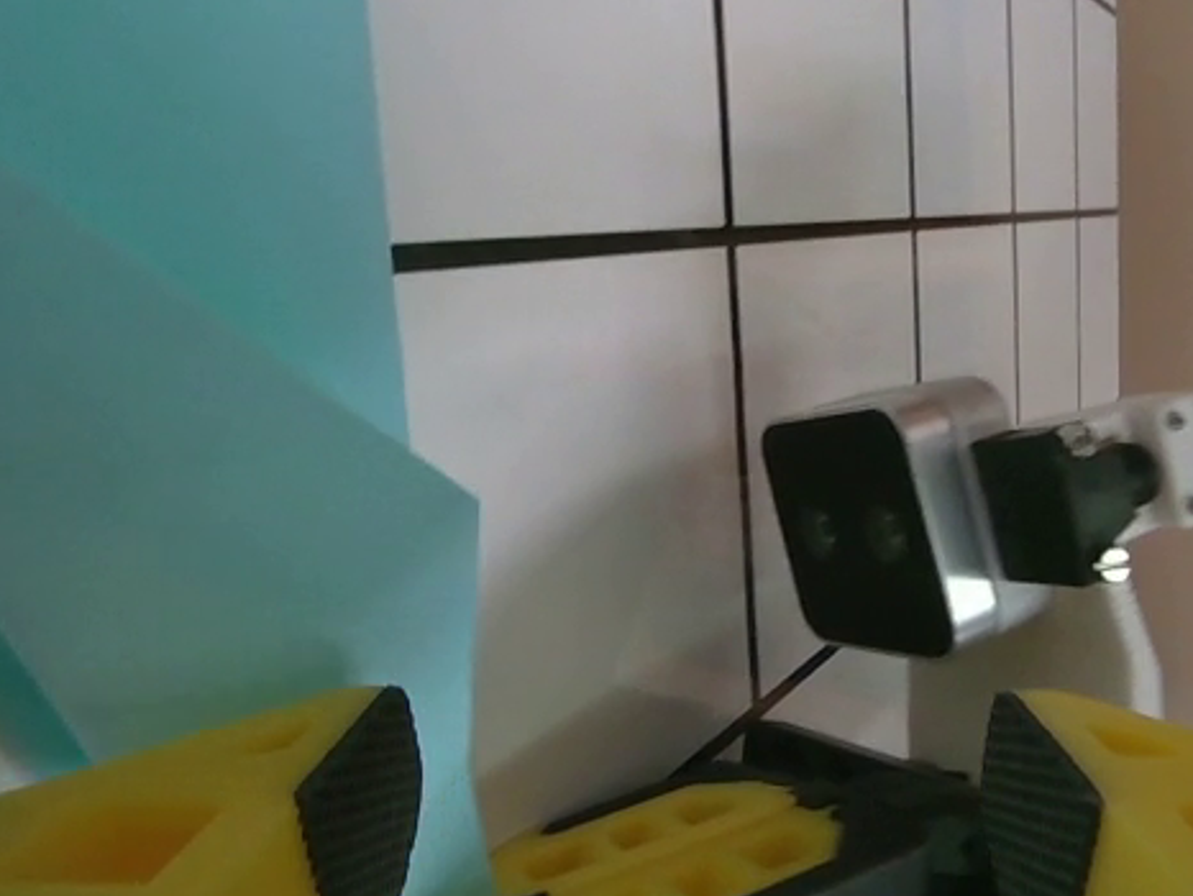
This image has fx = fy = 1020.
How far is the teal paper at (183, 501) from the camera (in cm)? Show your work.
Actual size: about 4.0 cm
Edges: (47, 696), (279, 364)
Size in the image = sqrt((279 - 47)^2 + (696 - 364)^2) = 405 px
Distance = focal length * actual size / size in the image = 1020 * 4.0 / 405 = 10.1 cm
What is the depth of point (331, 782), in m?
0.076
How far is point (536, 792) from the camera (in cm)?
15.8
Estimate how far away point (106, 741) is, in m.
0.100
